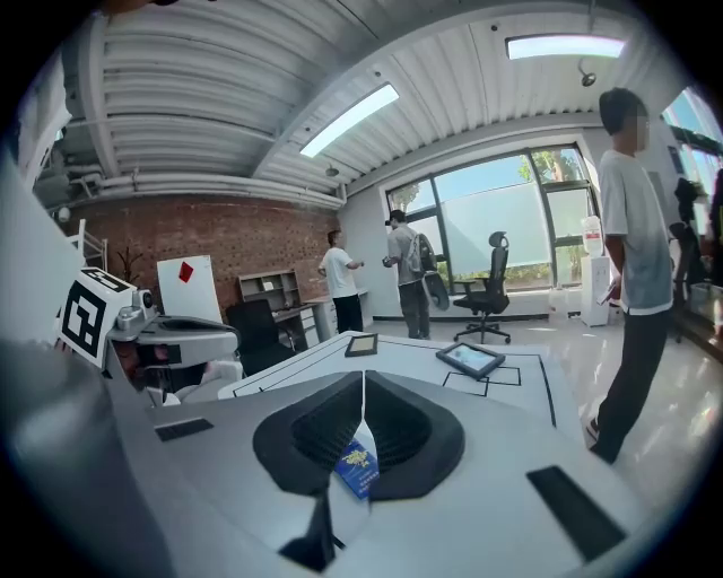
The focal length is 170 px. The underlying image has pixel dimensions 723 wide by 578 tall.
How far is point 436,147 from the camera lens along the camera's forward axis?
6.894 ft

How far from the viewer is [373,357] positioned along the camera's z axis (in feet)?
1.775

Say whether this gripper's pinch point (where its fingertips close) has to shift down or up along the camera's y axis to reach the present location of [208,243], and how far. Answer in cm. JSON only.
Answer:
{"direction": "up", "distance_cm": 67.2}

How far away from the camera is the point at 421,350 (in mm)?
518

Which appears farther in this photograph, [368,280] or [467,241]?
[368,280]

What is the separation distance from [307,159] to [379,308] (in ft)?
9.678

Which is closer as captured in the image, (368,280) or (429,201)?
(429,201)

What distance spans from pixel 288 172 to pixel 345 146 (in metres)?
1.015

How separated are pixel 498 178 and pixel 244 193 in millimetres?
3852

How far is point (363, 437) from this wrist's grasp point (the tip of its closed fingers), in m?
0.252

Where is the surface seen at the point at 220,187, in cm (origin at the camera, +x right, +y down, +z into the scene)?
(-181.0, -132.0, 163.1)

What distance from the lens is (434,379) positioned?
36.8cm

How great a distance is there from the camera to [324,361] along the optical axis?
0.561 meters

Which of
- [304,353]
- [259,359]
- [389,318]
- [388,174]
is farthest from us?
[389,318]

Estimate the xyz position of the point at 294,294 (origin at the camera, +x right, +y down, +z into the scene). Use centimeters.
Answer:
(-109.0, 5.2, 264.6)

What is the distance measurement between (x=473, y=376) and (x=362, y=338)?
444mm

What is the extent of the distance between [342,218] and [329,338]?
2.532 metres

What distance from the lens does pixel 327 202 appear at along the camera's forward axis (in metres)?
3.043

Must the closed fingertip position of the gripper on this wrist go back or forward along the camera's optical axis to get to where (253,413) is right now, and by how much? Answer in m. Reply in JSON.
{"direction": "back", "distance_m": 0.042}

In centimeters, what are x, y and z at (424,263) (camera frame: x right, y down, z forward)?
(69.3, -30.6, 185.1)

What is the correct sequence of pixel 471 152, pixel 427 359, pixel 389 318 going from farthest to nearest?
pixel 389 318
pixel 471 152
pixel 427 359

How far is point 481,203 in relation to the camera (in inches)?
89.28

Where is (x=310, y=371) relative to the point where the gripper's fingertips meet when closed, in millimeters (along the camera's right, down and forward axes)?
(-159, 205, 397)

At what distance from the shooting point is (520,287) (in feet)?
7.077

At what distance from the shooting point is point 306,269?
2964 mm

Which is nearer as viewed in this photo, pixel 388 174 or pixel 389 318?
pixel 388 174

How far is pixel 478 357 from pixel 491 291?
65.83 inches
